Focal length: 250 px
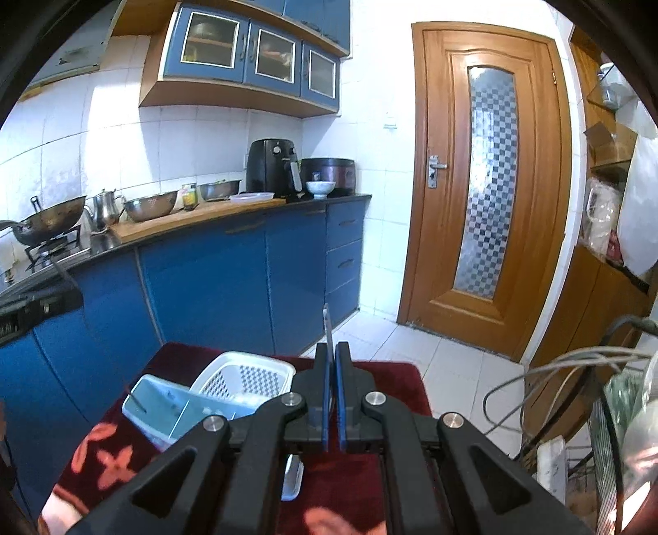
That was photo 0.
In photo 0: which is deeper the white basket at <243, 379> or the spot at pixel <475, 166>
The spot at pixel <475, 166>.
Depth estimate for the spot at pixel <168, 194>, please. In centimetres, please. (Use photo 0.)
65.9 cm.
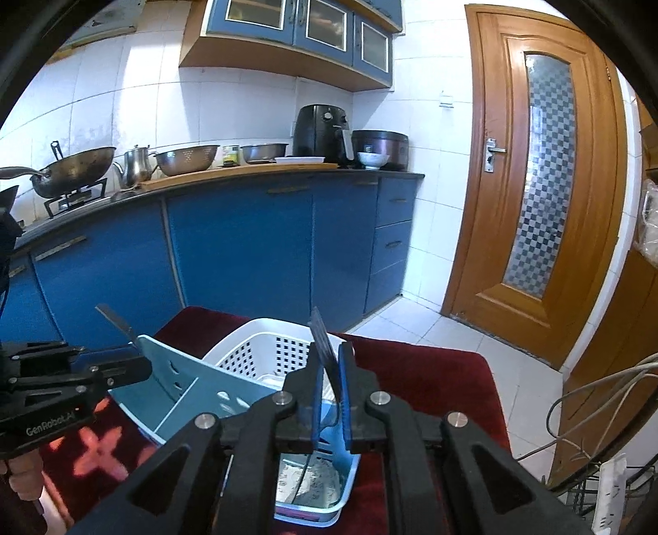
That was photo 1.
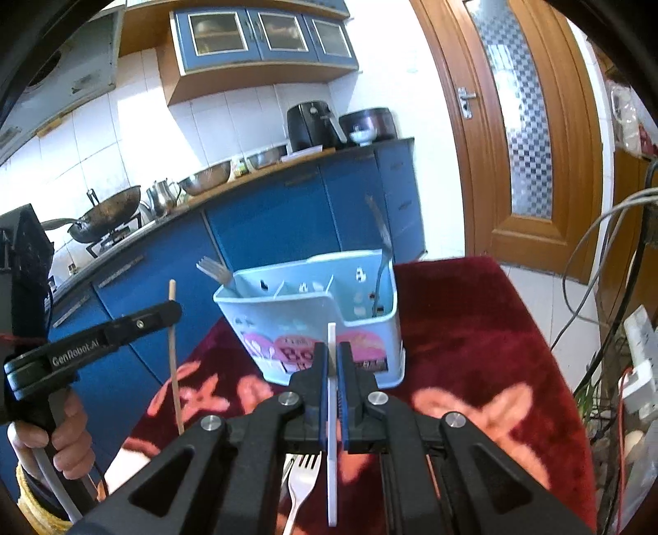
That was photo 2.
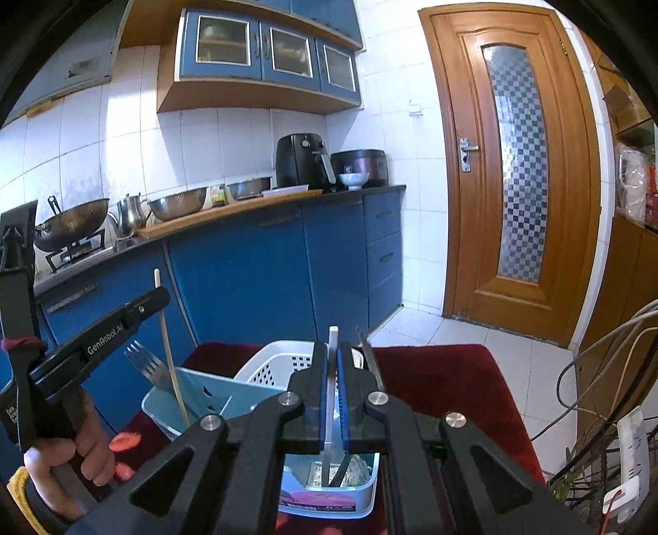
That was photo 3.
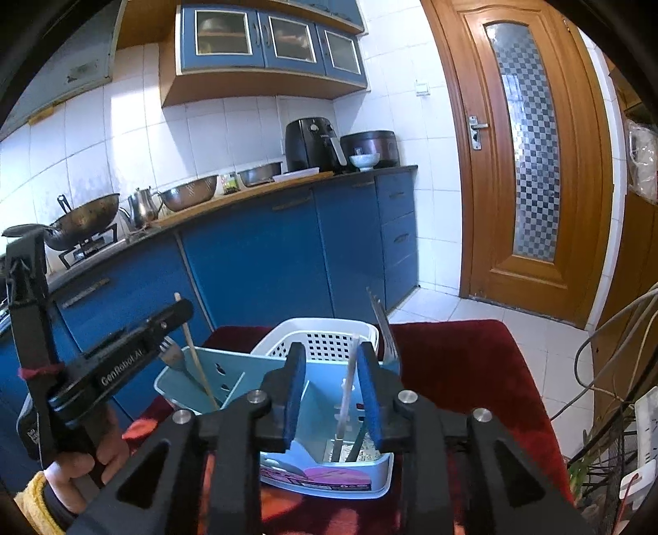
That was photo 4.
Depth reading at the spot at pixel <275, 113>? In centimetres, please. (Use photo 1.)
105.0 cm.
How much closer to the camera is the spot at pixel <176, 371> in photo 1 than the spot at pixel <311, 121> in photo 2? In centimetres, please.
84.9 cm.
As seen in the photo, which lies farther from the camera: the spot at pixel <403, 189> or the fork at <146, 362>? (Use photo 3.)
The spot at pixel <403, 189>.
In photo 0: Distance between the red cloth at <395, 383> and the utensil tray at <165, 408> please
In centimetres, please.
38.3 cm.
